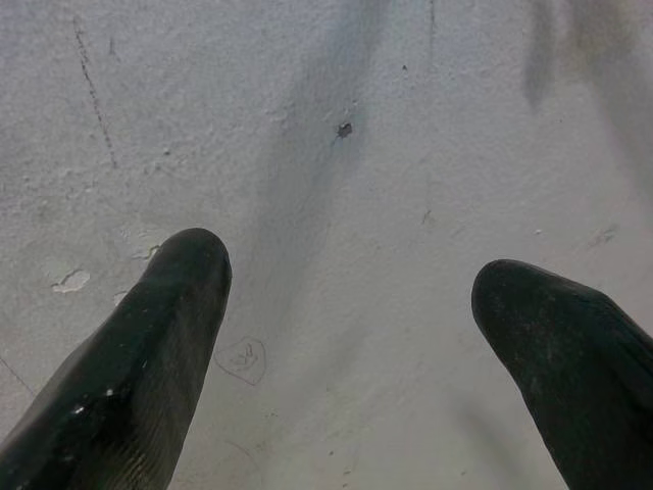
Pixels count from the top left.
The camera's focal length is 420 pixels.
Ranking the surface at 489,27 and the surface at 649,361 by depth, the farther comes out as the surface at 489,27.
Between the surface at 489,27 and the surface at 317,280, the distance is 15.8 cm.
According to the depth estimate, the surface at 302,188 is 20.5 cm from the camera.
